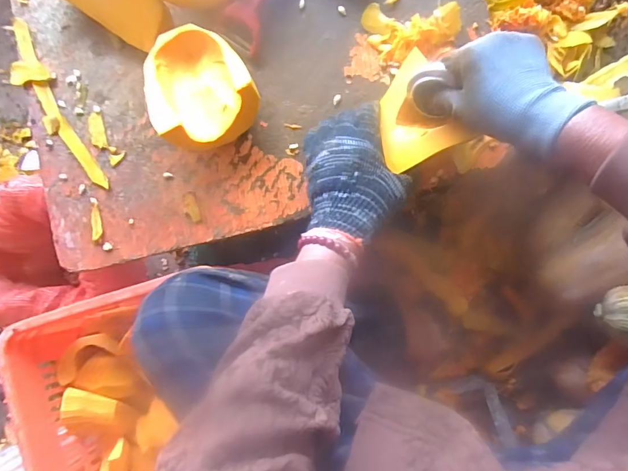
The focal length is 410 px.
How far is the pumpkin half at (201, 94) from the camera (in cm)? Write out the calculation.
Edges: (193, 24), (193, 149)
True size ≈ 14.2 cm
Size in pixels = 149 - 24 = 125 px
Distance from the camera = focal length · true size / size in pixels = 410 · 14.2 / 125 = 46.6 cm
